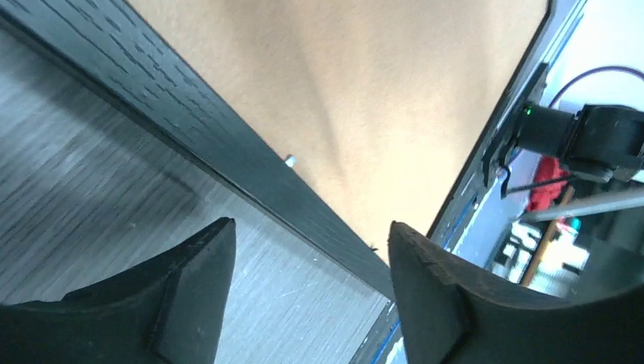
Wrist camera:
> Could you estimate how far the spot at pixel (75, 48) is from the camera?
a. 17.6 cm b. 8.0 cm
b
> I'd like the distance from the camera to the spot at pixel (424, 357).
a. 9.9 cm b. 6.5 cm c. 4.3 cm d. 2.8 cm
a
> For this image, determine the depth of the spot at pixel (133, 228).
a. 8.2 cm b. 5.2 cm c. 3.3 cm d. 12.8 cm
d
